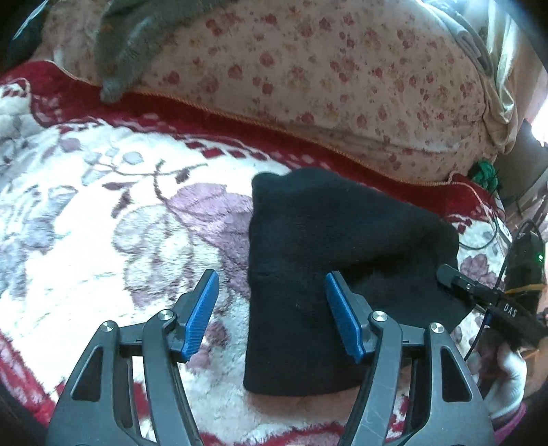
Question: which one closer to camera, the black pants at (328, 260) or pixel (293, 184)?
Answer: The black pants at (328, 260), I think.

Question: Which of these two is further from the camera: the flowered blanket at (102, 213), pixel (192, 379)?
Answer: The flowered blanket at (102, 213) is deeper.

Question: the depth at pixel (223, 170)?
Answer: 22.9 cm or so.

